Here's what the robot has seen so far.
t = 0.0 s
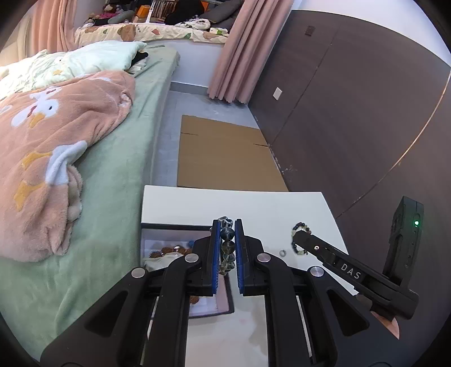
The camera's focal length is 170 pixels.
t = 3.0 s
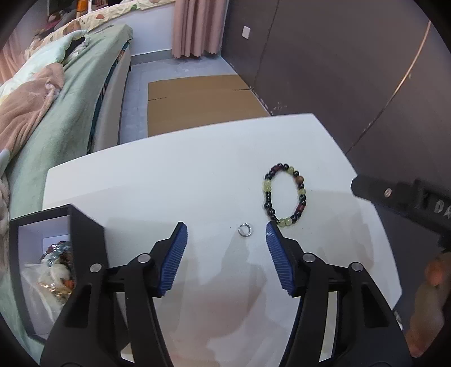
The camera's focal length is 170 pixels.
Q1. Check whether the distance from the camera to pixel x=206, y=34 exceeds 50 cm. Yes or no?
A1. Yes.

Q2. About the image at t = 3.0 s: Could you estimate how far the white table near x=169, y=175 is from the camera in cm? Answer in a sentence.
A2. The range from the camera to the white table near x=169, y=175 is 17.7 cm.

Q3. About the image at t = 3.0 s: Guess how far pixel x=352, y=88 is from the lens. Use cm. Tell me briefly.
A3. The distance between the lens and pixel x=352, y=88 is 42.6 cm.

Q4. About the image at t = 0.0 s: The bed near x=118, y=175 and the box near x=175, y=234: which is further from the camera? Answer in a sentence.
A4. Comparing the box near x=175, y=234 and the bed near x=118, y=175, the more distant object is the bed.

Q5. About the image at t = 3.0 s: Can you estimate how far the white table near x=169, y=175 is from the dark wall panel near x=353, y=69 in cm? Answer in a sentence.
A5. The Euclidean distance from the dark wall panel near x=353, y=69 to the white table near x=169, y=175 measures 67.2 cm.

